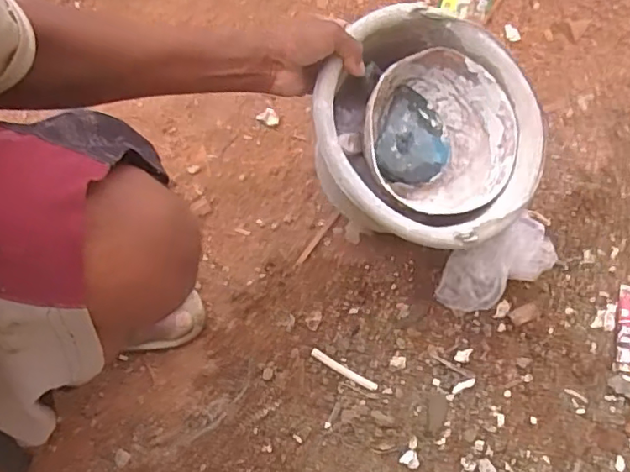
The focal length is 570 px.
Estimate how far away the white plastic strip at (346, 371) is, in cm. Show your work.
Edge pixels: (311, 351), (377, 390)
Actual size ≈ 8.9 cm
Apparent size = √((377 - 311)² + (390 - 351)²) = 77 px
Distance from the camera = focal length × actual size / apparent size = 570 × 8.9 / 77 = 65.9 cm
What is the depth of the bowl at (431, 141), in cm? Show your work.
Edge pixels: (439, 47), (439, 215)
Actual size ≈ 18.7 cm
Apparent size = 215 - 47 = 168 px
Distance from the camera = focal length × actual size / apparent size = 570 × 18.7 / 168 = 63.4 cm
